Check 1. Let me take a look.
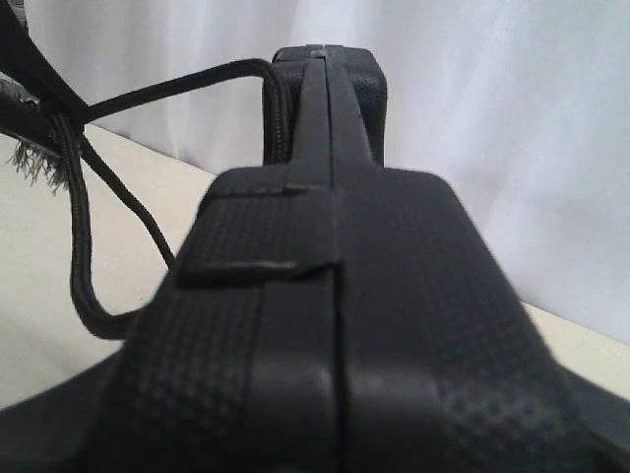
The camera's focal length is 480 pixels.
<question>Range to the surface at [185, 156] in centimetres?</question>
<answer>Depth: 63.6 centimeters.</answer>
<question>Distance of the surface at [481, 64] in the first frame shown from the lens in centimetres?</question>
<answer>45.7 centimeters from the camera.</answer>
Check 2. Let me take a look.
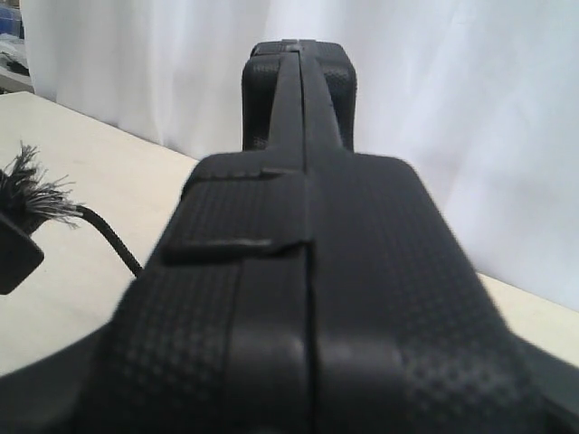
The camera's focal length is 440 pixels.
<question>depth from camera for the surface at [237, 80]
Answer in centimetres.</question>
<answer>The camera is 55.7 centimeters from the surface at [237, 80].</answer>
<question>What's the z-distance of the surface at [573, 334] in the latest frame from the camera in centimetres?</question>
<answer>The camera is 43.6 centimeters from the surface at [573, 334] in the latest frame.</answer>
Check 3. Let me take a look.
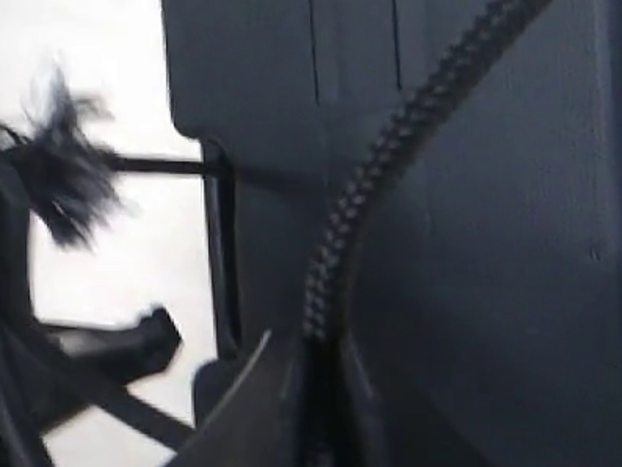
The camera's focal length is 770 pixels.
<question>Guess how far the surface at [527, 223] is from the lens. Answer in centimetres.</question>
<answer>21.7 centimeters from the camera.</answer>
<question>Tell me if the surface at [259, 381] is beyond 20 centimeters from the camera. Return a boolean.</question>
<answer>false</answer>
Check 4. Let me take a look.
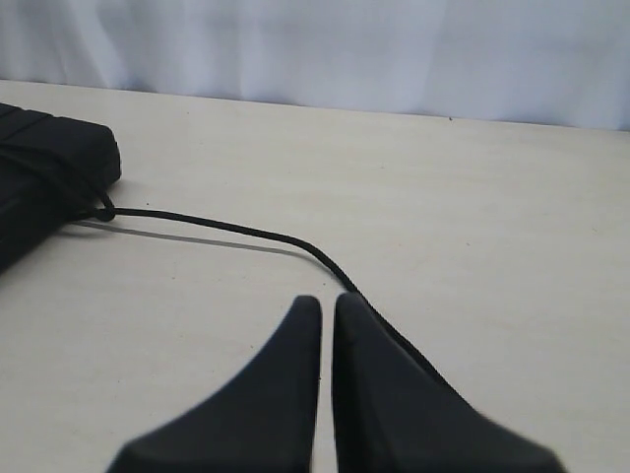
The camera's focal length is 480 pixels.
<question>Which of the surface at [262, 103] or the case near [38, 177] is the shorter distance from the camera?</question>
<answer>That would be the case near [38, 177].</answer>
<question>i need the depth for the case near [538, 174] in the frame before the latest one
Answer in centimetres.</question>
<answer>21.3 centimeters, roughly.</answer>
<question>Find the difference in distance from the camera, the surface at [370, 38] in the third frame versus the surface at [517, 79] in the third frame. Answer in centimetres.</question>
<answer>3.6 centimeters farther.</answer>
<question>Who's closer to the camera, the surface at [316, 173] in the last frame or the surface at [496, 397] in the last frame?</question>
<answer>The surface at [496, 397] in the last frame is closer to the camera.</answer>
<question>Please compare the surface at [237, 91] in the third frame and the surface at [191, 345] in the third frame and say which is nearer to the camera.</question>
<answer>The surface at [237, 91] in the third frame, I think.</answer>
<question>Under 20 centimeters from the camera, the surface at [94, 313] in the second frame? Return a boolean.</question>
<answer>false</answer>
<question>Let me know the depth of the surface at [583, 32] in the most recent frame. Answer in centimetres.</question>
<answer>Roughly 63.7 centimeters from the viewpoint.</answer>
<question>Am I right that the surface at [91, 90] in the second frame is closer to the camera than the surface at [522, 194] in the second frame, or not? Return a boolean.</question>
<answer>false</answer>
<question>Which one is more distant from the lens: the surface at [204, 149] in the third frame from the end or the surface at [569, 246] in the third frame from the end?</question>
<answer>The surface at [204, 149] in the third frame from the end, I'd say.</answer>
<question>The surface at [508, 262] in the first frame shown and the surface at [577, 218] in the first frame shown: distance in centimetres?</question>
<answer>They're about 8.1 centimeters apart.</answer>
